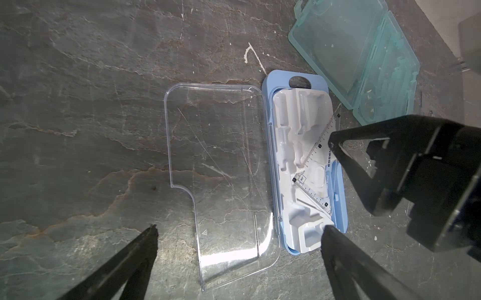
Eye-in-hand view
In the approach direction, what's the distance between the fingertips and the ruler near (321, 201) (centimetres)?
9.3 centimetres
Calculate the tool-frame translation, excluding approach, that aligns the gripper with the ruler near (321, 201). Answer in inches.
4.0 inches to the right, 2.6 inches down
